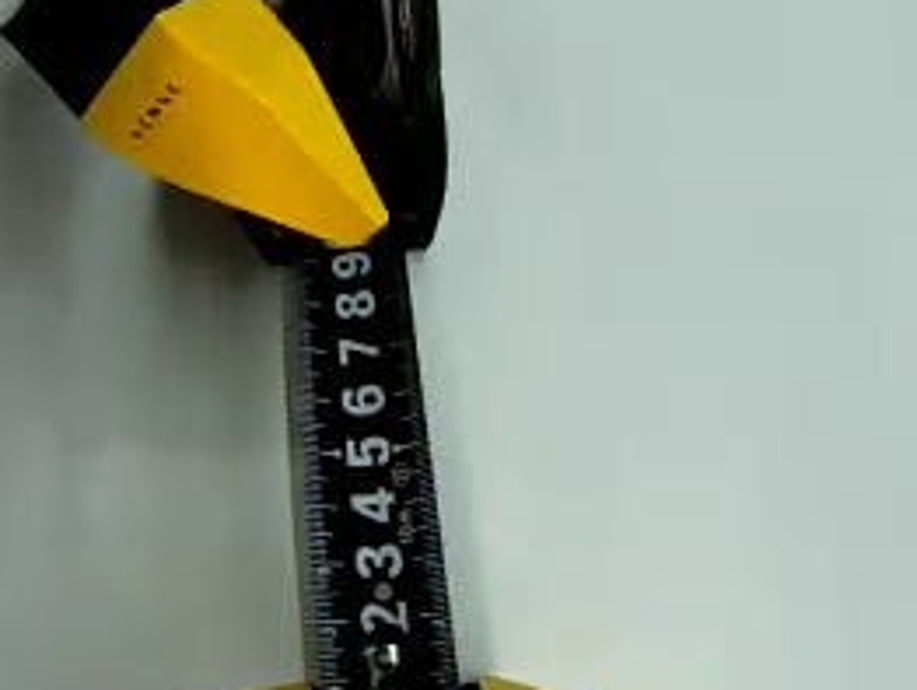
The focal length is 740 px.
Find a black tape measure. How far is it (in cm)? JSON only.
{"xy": [383, 660], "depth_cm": 10.9}
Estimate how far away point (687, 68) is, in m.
0.180
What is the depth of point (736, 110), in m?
0.173
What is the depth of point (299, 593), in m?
0.134
